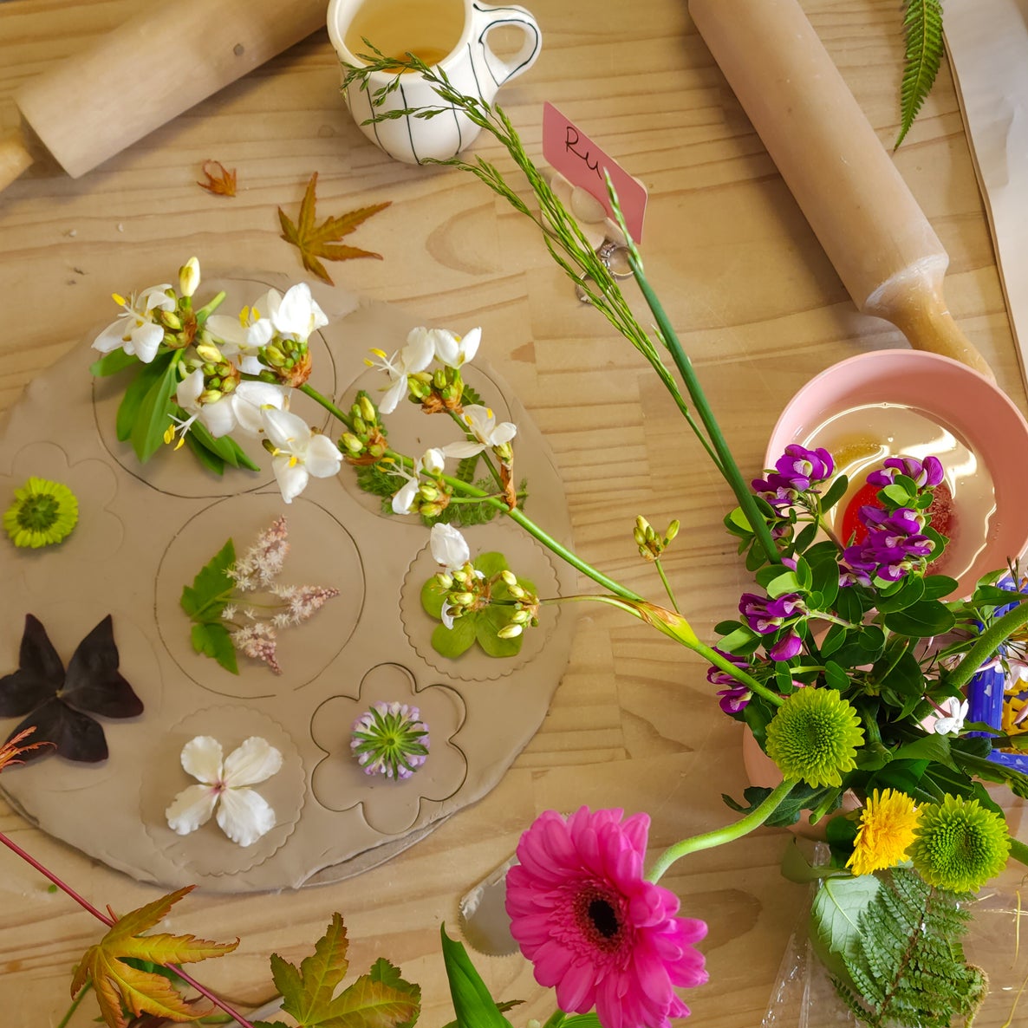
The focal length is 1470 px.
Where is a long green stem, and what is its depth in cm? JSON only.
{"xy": [704, 411], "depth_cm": 59.9}
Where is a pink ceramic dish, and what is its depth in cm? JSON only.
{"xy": [956, 413], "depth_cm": 83.6}
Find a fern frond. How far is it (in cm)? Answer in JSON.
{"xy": [898, 987], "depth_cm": 68.5}
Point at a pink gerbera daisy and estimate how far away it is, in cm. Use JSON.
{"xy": [602, 920], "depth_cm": 55.1}
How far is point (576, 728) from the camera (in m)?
0.857
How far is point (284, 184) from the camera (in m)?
0.913
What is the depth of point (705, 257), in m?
0.914
